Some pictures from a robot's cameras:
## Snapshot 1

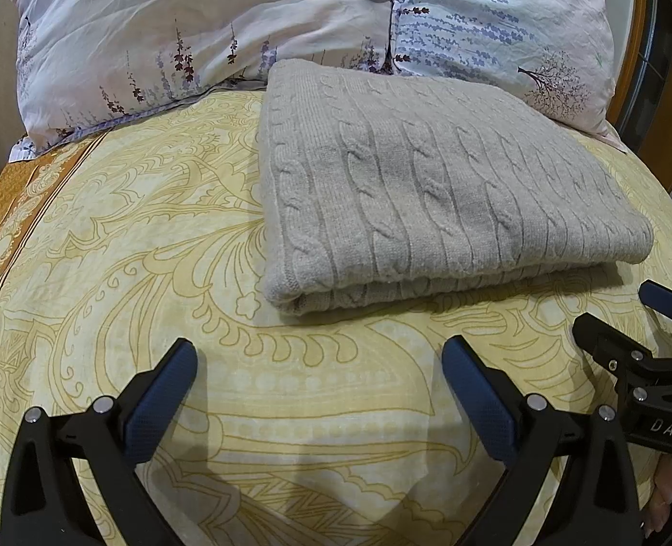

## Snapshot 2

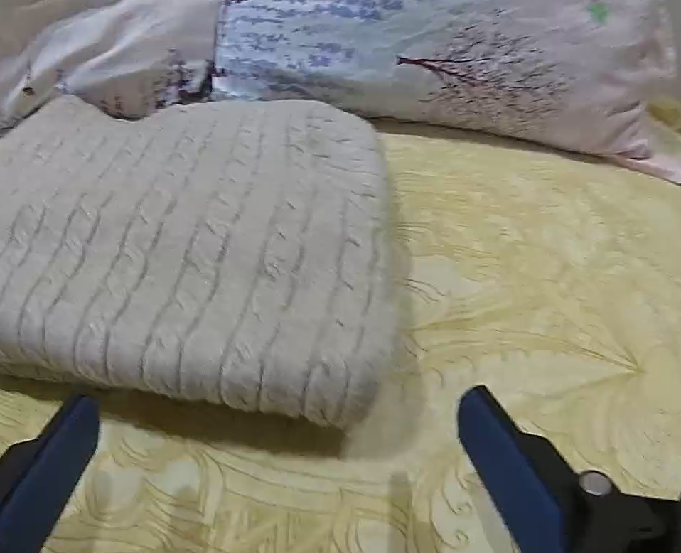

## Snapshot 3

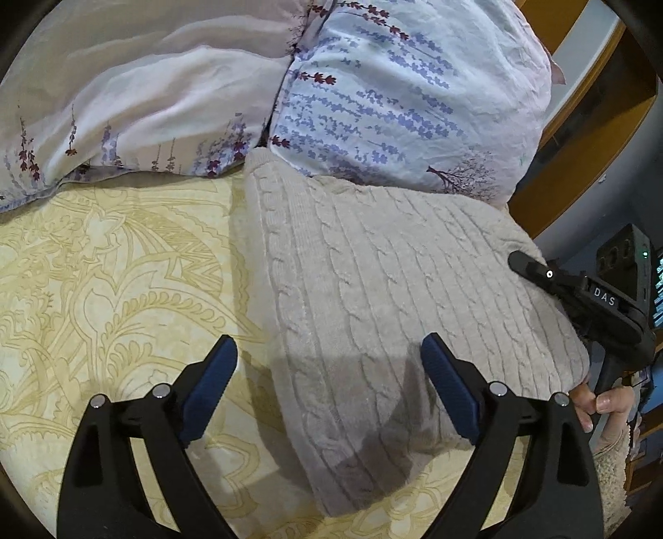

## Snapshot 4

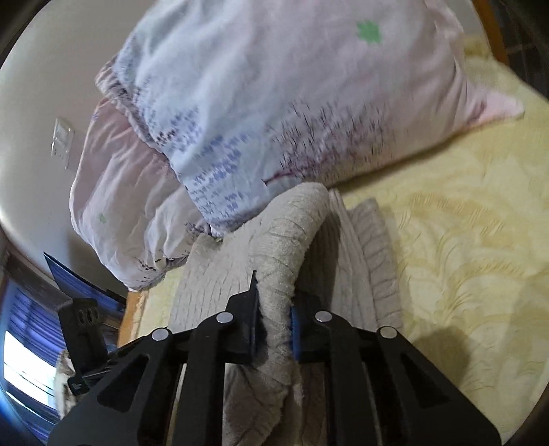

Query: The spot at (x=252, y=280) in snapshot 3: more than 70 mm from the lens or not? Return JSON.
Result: {"value": true}
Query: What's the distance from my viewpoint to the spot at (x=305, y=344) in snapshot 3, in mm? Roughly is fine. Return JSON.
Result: {"value_mm": 106}
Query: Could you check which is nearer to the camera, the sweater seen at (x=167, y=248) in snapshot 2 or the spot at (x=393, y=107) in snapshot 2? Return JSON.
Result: {"value": "sweater seen at (x=167, y=248) in snapshot 2"}
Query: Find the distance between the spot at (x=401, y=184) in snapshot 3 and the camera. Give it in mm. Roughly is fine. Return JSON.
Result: {"value_mm": 239}
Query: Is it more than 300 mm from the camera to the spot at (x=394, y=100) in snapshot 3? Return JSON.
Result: {"value": false}
